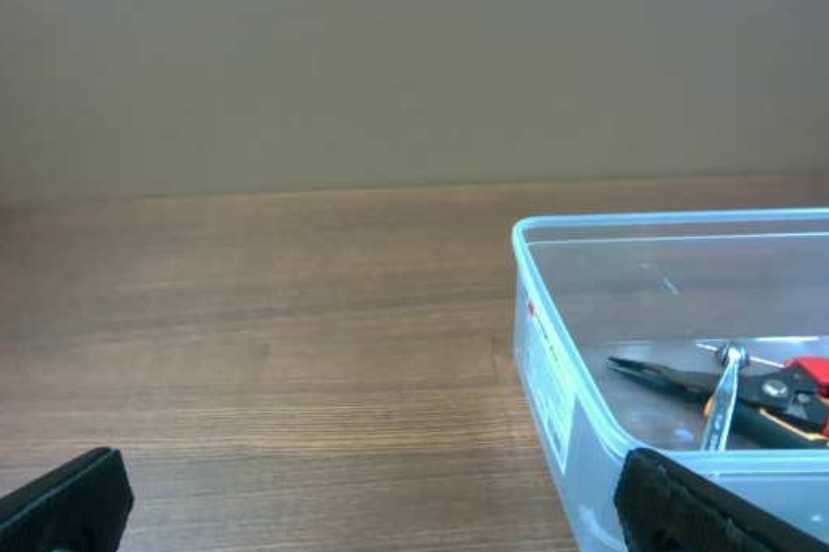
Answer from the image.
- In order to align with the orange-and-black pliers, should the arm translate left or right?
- Right
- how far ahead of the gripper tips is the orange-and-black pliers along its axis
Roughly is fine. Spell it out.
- Fifteen centimetres
